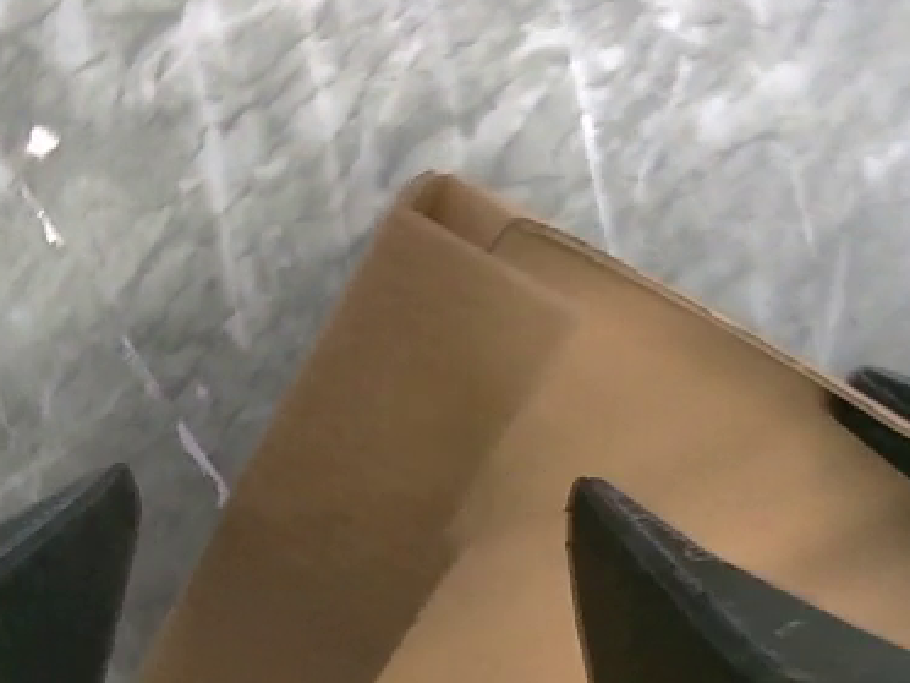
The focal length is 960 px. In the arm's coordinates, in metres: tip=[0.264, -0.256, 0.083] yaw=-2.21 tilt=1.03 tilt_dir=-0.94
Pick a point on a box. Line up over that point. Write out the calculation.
Box: at (348, 637)
Spot straight below the gripper: (347, 494)
Gap right in the picture ≈ 0.004 m
Gap up in the picture ≈ -0.023 m
Picture right, in the arm's axes = (cos(yaw), sin(yaw)) = (cos(-2.21), sin(-2.21)) = (-0.597, -0.803)
Picture up, in the arm's axes = (-sin(yaw), cos(yaw)) = (0.803, -0.597)
Move = gap right × picture right + gap up × picture up = 0.004 × (-0.597, -0.803) + (-0.023) × (0.803, -0.597) = (-0.021, 0.011) m
Target = tip + move = (0.264, -0.256) + (-0.021, 0.011) = (0.243, -0.245) m
Length of the move = √((-0.021)² + 0.011²) = 0.024 m
Lined up before the move (within 0.02 m)? 0.024 ≥ 0.02, so no
